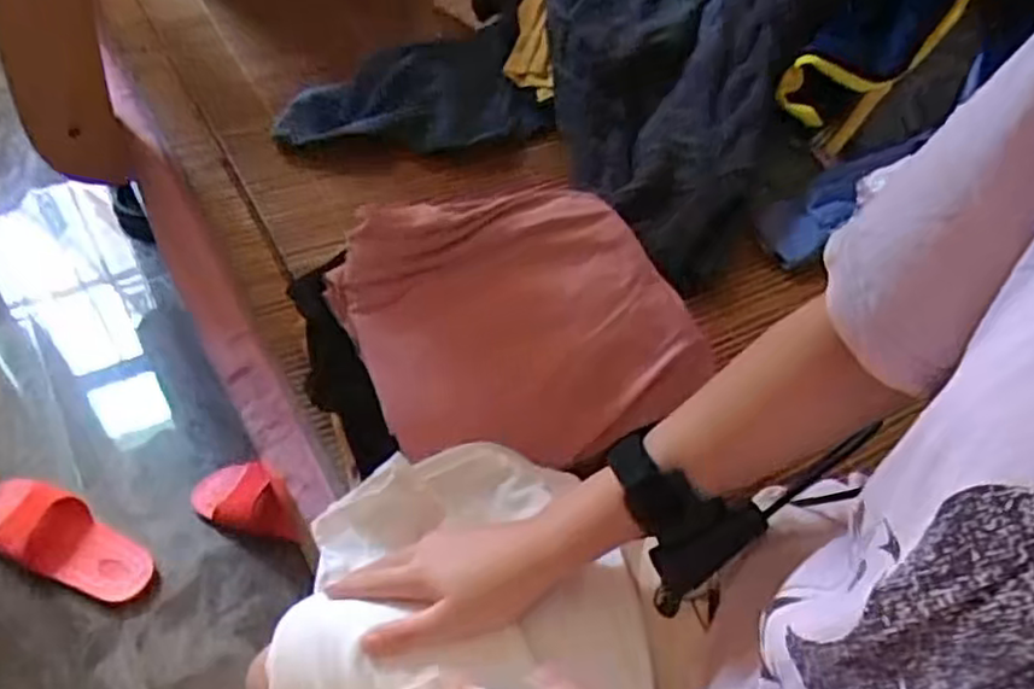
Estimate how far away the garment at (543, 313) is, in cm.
64.4
